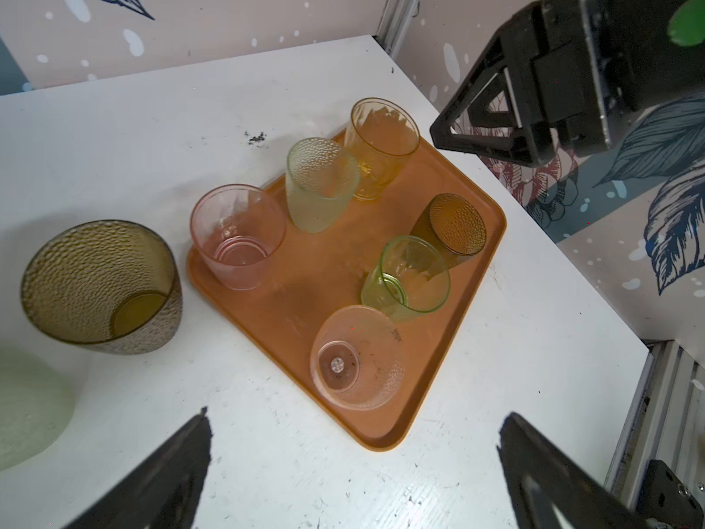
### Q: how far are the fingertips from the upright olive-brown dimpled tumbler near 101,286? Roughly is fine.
It measures 10 inches.

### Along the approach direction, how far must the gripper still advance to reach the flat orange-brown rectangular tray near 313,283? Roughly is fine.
Looks like 9 inches.

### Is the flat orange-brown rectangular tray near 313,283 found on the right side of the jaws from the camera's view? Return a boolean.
False

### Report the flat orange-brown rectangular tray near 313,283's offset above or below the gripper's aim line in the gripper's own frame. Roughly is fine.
Move the gripper 3 inches down.

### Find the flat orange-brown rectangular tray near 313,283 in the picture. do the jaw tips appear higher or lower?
The jaw tips are lower in the picture.

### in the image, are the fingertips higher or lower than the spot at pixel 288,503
In the image, the fingertips appear higher than the spot at pixel 288,503.

